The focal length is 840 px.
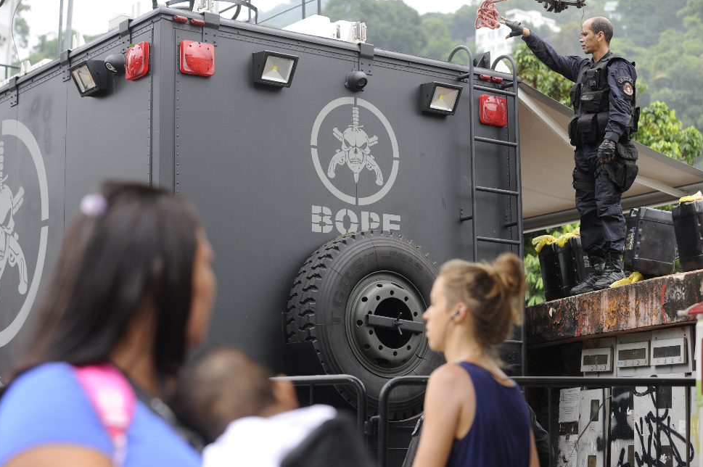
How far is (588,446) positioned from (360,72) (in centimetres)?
282

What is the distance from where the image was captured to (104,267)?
126 centimetres

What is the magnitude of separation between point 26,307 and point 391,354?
2.41 meters

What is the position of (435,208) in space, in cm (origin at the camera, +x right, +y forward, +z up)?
(56, 558, 17)

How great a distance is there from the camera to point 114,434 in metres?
1.14

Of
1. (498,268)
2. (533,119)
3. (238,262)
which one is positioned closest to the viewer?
(498,268)

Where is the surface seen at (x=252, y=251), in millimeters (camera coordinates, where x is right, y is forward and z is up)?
(-571, 4798, -106)

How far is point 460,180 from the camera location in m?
5.72

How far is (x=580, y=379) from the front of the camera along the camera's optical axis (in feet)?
12.7

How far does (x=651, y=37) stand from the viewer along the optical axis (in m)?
77.4

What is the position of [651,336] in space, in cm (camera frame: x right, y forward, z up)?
(190, 527, -65)

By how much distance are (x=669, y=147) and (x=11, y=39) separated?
13774mm

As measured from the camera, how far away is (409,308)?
16.4 feet

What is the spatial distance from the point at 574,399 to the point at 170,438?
4.77 m

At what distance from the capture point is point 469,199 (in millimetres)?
5722

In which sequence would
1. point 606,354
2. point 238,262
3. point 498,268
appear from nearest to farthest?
point 498,268 < point 238,262 < point 606,354

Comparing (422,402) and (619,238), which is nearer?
(422,402)

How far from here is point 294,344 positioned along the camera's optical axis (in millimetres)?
4710

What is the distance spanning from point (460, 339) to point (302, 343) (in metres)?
2.31

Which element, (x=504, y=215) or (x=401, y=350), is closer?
(x=401, y=350)

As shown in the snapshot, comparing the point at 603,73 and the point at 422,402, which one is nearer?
the point at 422,402

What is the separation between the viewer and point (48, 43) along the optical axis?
48416 millimetres

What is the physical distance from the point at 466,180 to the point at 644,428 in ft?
6.43
